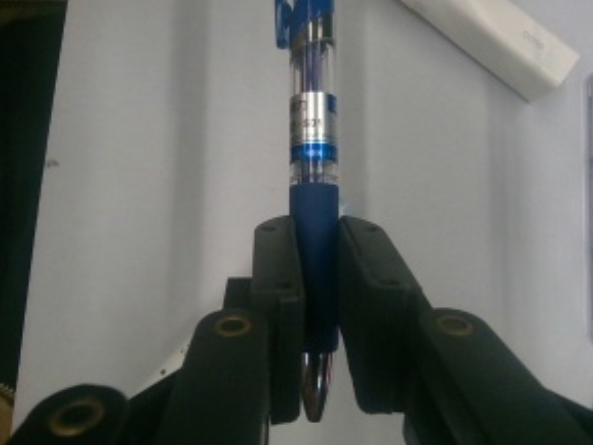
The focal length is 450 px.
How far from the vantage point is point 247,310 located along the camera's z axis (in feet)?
0.234

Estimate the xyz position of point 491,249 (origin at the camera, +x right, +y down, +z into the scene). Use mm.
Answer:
(85, 12, 201)

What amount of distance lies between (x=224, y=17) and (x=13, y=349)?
0.179 metres

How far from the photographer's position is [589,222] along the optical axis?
0.206m

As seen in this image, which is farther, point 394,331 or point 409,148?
point 409,148

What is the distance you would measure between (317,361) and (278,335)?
0.072 ft

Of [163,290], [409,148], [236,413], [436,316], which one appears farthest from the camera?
[409,148]

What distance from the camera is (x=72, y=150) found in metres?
0.186

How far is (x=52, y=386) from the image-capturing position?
0.173 meters

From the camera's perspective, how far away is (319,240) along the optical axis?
89 millimetres

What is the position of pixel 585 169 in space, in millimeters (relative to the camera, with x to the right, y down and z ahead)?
(130, -24, 210)

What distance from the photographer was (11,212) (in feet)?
0.662

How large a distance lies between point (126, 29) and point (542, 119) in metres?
0.194

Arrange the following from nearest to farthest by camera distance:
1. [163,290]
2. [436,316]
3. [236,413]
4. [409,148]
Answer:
[236,413] < [436,316] < [163,290] < [409,148]

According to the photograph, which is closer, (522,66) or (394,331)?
(394,331)

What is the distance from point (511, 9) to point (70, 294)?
0.219 m

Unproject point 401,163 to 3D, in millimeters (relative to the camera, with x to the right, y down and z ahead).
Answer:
(46, -26, 202)

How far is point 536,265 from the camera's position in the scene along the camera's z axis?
0.203m

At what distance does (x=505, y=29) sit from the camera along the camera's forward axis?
19.1 centimetres

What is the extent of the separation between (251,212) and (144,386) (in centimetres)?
8.2

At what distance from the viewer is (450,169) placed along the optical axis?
0.204m

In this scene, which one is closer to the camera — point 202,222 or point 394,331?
point 394,331

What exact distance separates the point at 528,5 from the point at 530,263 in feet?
0.402
